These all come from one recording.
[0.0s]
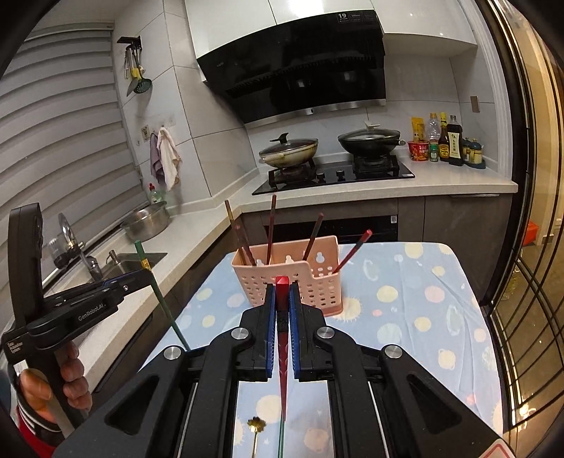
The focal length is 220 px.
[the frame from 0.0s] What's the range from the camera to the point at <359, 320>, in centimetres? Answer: Around 37.2 cm.
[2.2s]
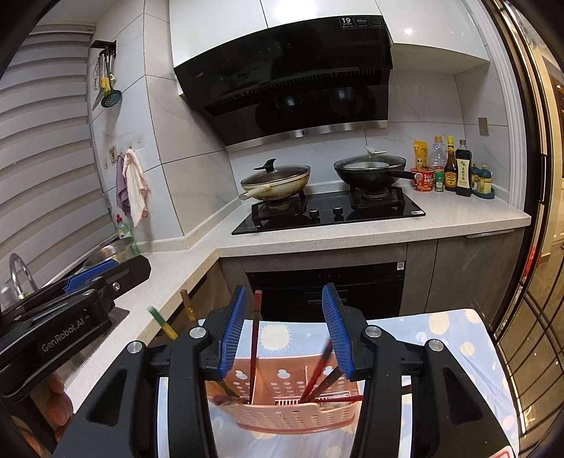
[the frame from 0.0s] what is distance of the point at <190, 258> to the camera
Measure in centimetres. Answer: Somewhere near 65.5 cm.
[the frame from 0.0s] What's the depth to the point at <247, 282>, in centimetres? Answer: Estimated at 39.1 cm.
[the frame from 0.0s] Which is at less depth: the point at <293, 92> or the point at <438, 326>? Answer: That's the point at <438, 326>.
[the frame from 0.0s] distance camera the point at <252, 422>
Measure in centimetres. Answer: Around 23.3 cm.
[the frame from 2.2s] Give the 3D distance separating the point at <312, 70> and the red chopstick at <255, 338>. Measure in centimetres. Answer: Best guess: 89.1 cm.
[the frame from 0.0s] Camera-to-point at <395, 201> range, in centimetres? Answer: I'd say 76.8 cm.
